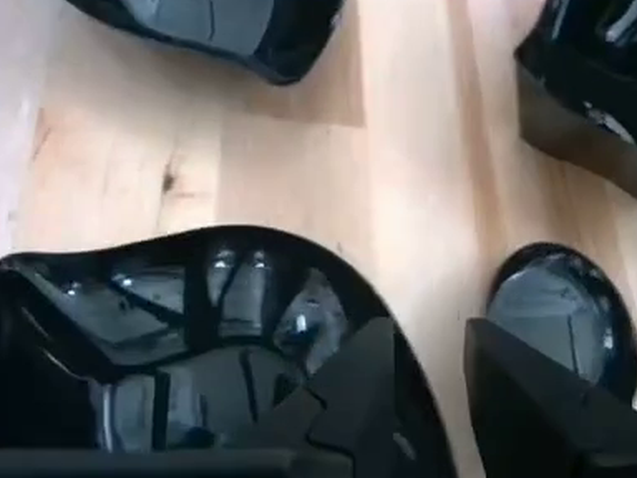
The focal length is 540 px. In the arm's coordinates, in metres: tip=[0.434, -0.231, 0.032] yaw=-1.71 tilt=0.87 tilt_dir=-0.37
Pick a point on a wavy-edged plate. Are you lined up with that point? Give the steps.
Wavy-edged plate: pixel (133, 356)
Spot straight below the gripper: (386, 387)
Error right in the image ≈ -0.058 m
Error up in the image ≈ -0.003 m
Image right, in the arm's axes = (cos(yaw), sin(yaw)) = (cos(-1.71), sin(-1.71)) = (-0.139, -0.990)
Image up, in the arm's axes = (-sin(yaw), cos(yaw)) = (0.990, -0.139)
Move = error right × image right + error up × image up = -0.058 × (-0.139, -0.990) + (-0.003) × (0.990, -0.139) = (0.005, 0.058) m
Goal = tip + move = (0.434, -0.231) + (0.005, 0.058) = (0.439, -0.173) m
Distance to move = √(0.005² + 0.058²) = 0.058 m
Lined up (within 0.02 m)? 0.058 ≥ 0.02, so no
